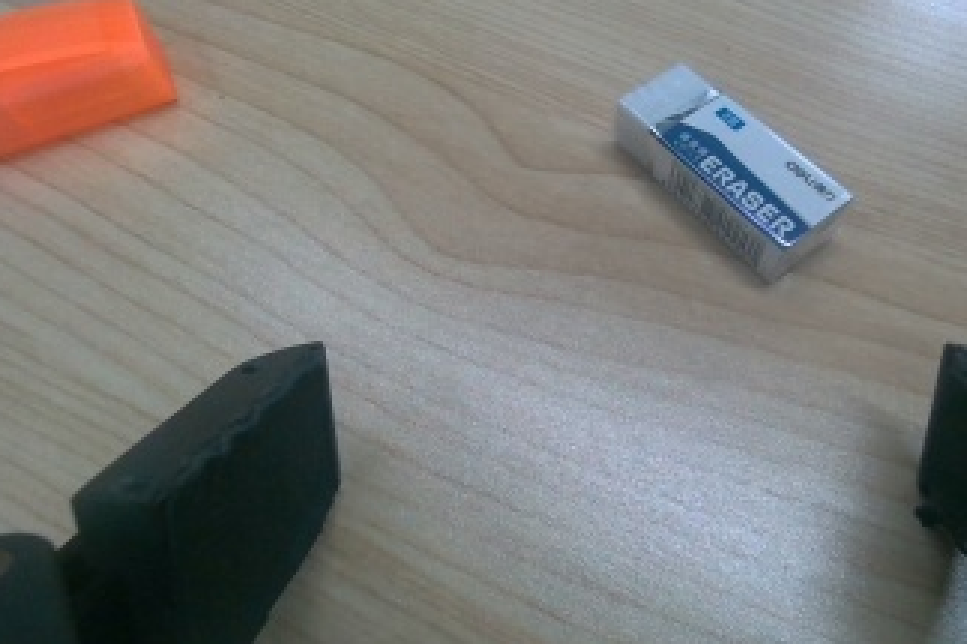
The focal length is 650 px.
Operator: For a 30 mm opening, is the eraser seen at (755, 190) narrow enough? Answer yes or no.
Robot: yes
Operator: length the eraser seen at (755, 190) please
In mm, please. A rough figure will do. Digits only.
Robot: 44
